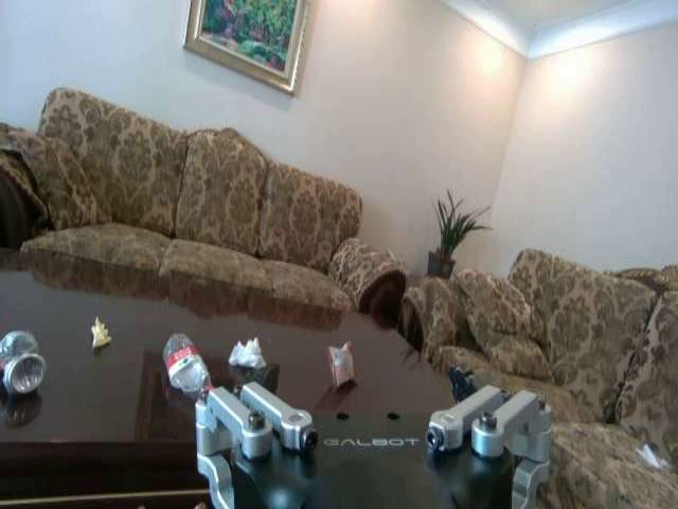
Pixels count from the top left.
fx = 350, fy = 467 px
the surface at (521, 220) depth estimate - 3.25 metres
the surface at (442, 33)–the surface at (162, 136) distance - 2.43 metres
estimated depth of the surface at (132, 64) - 2.30 metres
the surface at (285, 375) depth estimate - 0.97 metres
depth to the surface at (630, 92) - 2.53 metres
lens-to-surface at (448, 156) distance - 3.30 metres
the surface at (162, 136) range from camera - 2.18 metres
depth at the surface at (442, 33) - 3.09 metres
